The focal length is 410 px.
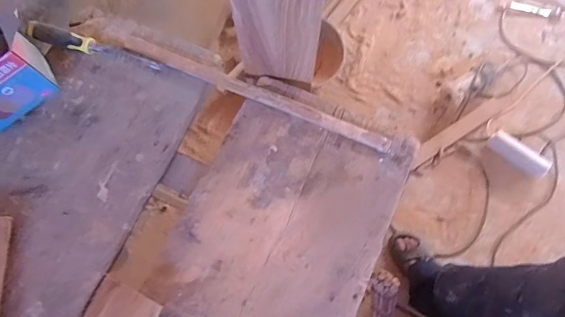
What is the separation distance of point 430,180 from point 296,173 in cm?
84.7

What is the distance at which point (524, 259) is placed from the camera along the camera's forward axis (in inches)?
49.76

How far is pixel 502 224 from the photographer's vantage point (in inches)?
51.25

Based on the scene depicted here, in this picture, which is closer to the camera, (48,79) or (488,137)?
(48,79)

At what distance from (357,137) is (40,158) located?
526 millimetres

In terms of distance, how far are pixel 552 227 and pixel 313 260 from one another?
1059 millimetres

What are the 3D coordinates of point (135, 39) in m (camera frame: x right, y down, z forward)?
(-0.269, -0.217, 0.743)

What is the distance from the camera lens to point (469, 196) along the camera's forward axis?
1.339 meters

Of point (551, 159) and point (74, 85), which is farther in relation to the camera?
point (551, 159)

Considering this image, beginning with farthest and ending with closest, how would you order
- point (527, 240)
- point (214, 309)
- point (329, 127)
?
point (527, 240) → point (329, 127) → point (214, 309)

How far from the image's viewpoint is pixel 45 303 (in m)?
0.599

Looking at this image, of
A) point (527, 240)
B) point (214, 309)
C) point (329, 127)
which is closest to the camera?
point (214, 309)

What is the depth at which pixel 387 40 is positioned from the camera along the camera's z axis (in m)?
1.538

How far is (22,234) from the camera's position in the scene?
24.70 inches

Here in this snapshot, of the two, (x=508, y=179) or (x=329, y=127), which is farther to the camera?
(x=508, y=179)

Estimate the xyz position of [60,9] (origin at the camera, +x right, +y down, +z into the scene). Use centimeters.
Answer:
(-44.7, -30.0, 81.9)

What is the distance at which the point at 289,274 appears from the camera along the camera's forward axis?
601 millimetres

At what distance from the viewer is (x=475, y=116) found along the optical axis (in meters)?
1.435

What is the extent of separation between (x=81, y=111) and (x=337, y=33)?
41.20 inches

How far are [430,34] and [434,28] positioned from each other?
2.5 centimetres

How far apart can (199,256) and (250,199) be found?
117mm

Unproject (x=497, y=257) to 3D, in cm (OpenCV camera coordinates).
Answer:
(67.0, 31.0, 126.7)

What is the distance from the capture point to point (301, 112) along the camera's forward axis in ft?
2.239
